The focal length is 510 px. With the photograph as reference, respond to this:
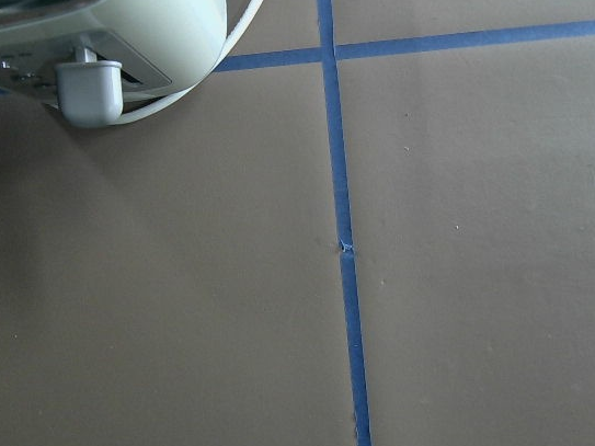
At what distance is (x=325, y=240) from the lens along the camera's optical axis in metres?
0.351

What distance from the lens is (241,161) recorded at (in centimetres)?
34.8

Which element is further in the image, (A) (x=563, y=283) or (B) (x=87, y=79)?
(A) (x=563, y=283)

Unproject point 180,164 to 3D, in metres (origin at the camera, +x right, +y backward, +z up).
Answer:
(-0.081, -0.349, 0.040)

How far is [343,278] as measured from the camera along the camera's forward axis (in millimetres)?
352

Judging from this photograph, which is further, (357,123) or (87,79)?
(357,123)

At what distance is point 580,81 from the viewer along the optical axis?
34.4 centimetres

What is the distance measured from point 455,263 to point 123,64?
0.801 ft

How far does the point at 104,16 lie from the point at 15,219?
0.715 ft

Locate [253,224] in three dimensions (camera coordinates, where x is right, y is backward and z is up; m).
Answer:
(-0.030, -0.351, -0.001)

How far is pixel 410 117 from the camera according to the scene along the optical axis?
0.346 m

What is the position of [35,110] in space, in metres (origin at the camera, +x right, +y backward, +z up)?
(-0.180, -0.347, 0.078)

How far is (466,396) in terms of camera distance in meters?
0.356

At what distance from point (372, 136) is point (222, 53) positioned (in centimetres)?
11.5

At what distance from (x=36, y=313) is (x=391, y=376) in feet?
0.822

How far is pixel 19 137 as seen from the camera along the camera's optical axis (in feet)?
1.141

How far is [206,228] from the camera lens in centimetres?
35.1

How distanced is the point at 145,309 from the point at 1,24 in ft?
0.729

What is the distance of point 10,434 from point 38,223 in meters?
0.151

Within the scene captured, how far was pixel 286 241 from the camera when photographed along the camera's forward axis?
351 mm

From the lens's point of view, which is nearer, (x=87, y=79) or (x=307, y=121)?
(x=87, y=79)
